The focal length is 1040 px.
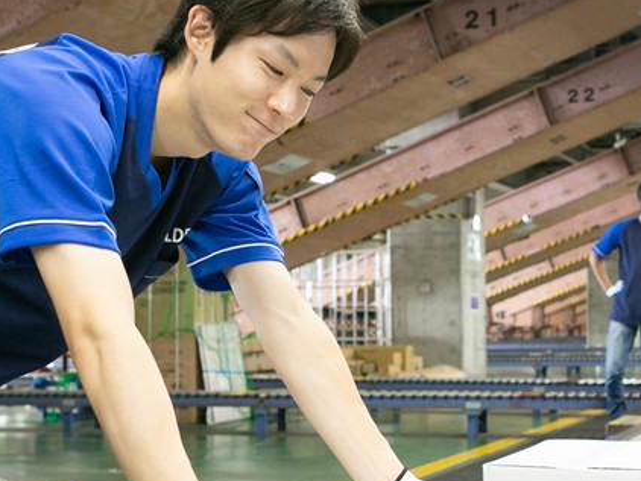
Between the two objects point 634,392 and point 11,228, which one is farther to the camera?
point 634,392

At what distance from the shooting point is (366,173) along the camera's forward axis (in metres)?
12.1

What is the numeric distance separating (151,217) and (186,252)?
0.89ft

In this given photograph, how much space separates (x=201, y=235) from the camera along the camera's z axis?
1.98 metres

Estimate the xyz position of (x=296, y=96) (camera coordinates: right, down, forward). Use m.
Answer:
(-0.03, -0.21, 1.57)

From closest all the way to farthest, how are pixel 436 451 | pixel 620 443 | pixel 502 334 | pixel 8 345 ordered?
1. pixel 8 345
2. pixel 620 443
3. pixel 436 451
4. pixel 502 334

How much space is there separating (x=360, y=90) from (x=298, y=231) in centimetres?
390

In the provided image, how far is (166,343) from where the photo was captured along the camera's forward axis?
37.8 ft

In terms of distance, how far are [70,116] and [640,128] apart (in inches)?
530

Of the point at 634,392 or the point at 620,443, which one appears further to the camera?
the point at 634,392

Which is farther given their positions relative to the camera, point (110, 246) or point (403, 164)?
point (403, 164)

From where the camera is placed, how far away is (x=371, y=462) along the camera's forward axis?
1.81m

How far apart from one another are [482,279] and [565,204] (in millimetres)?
1783

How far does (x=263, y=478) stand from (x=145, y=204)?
5.72 m

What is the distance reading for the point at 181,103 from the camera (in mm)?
1632

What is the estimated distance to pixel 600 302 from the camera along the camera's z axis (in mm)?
21562

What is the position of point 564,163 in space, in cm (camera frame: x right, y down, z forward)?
(473, -151, 1987)

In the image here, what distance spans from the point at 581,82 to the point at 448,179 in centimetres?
203

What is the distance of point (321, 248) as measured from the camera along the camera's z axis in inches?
511

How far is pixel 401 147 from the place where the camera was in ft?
42.3

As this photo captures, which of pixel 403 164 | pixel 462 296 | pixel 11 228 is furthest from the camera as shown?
pixel 462 296

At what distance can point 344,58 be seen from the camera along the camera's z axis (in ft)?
5.45

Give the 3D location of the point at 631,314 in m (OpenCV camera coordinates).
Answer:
(2.43, 0.58, 7.92)
